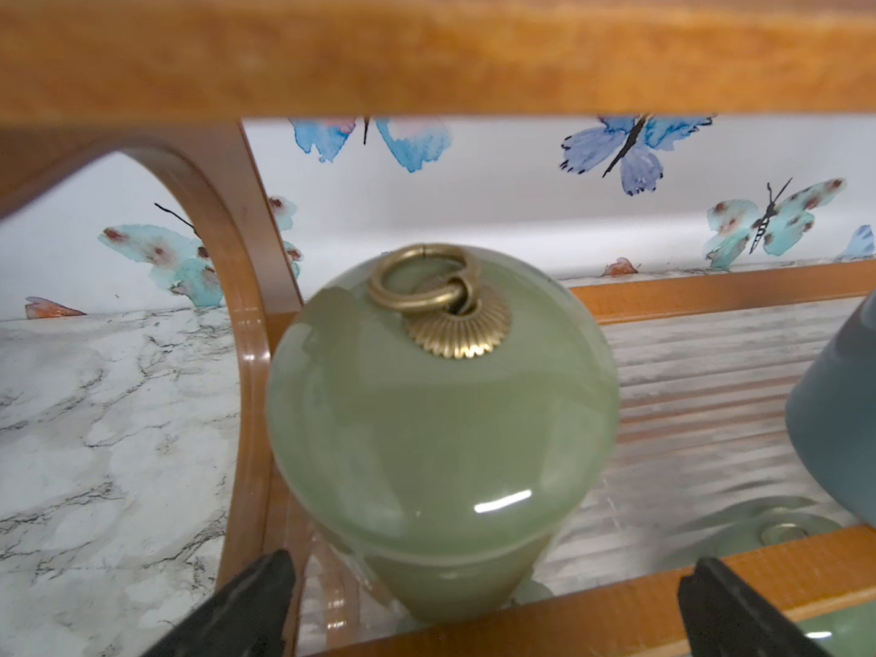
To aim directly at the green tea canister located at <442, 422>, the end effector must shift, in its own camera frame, up.
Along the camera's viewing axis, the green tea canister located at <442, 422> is 3 in out.
